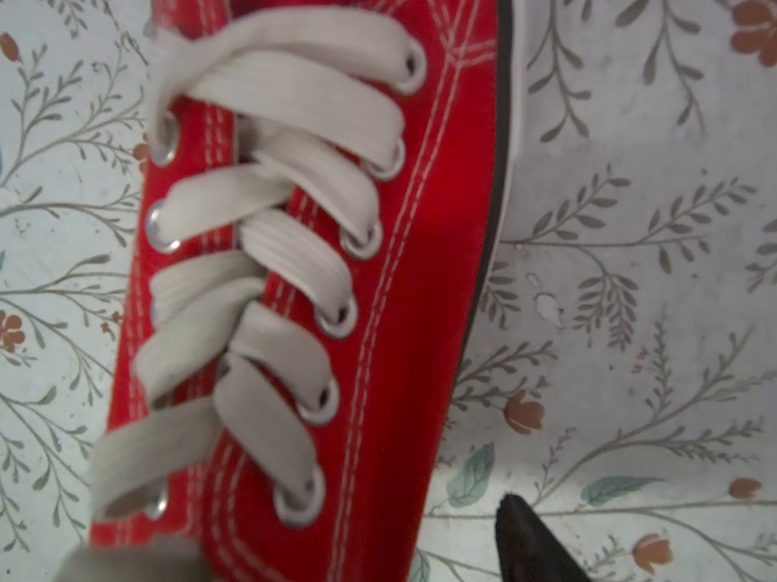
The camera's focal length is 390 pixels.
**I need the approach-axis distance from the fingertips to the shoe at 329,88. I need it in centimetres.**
2.1 cm

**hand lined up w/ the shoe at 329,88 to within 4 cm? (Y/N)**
N

